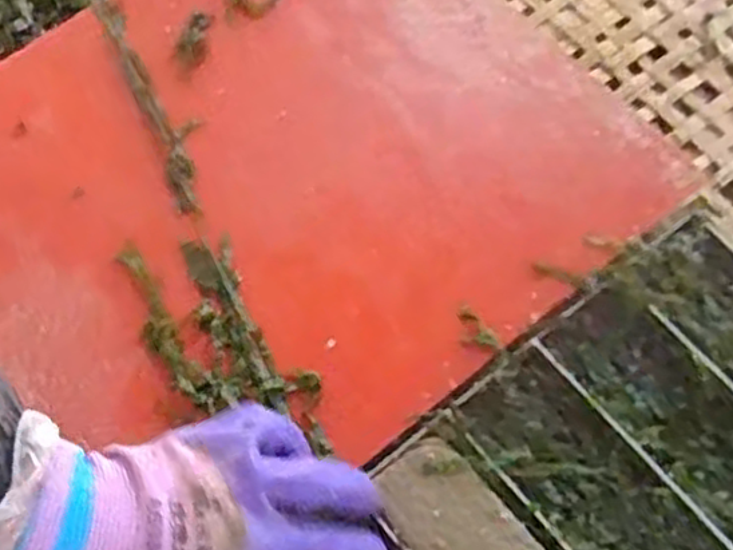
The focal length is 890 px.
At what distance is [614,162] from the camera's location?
505 mm

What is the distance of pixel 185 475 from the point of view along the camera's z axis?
342 mm

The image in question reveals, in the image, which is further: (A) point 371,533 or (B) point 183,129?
(B) point 183,129

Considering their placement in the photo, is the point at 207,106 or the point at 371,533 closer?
the point at 371,533

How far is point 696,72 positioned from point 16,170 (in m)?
0.395

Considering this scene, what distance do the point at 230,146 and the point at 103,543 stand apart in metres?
0.231

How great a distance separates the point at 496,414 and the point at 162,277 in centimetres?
17.7

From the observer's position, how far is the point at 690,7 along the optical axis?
1.951 ft

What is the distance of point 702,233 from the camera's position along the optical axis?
1.634ft

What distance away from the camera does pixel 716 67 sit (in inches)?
22.71

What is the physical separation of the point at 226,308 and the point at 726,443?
250mm

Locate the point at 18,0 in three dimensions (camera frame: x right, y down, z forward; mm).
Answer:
(-250, -197, 627)

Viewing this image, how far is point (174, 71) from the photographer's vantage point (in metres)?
0.489

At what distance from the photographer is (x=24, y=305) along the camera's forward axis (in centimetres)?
42.4

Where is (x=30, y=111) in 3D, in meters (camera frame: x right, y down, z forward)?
(-0.181, -0.088, 0.467)

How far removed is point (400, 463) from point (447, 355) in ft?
0.196

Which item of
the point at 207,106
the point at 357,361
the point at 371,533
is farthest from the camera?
the point at 207,106

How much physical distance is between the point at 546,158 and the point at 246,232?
0.536 ft

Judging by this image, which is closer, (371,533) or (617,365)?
(371,533)

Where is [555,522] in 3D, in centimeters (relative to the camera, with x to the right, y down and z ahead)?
(8.7, 11.7, 42.7)

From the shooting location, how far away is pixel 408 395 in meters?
0.432

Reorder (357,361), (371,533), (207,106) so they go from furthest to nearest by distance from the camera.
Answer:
(207,106)
(357,361)
(371,533)

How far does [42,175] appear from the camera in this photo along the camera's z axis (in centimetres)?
45.5
